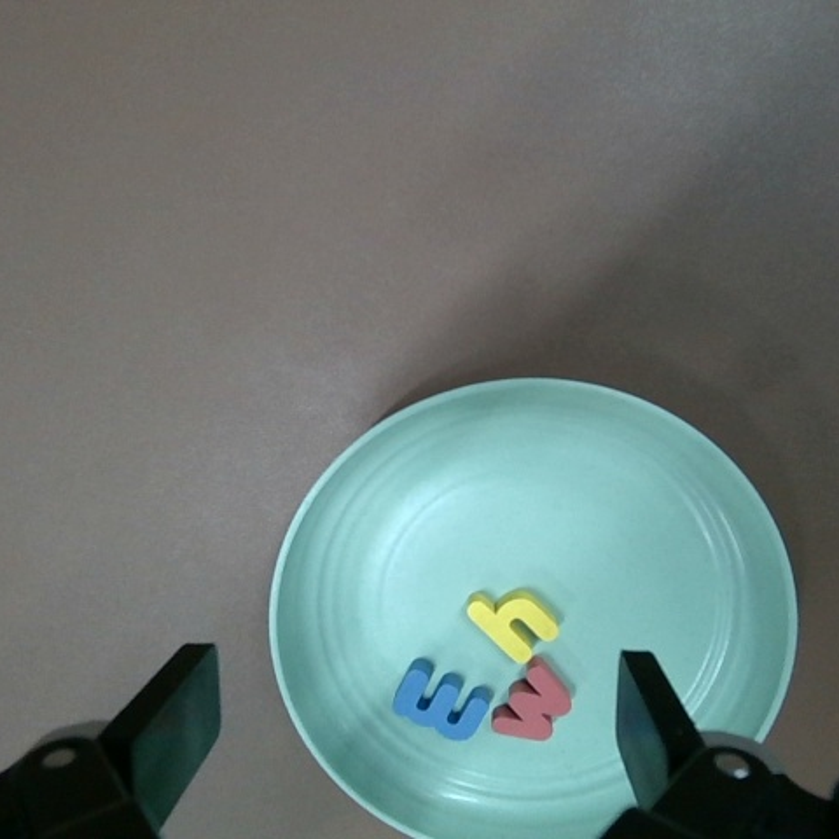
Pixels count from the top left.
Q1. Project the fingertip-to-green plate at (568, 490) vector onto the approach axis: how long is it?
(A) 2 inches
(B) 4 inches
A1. (B) 4 inches

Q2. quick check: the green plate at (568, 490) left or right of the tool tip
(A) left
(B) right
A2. (B) right

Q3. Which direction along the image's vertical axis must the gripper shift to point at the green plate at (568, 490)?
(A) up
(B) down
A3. (A) up

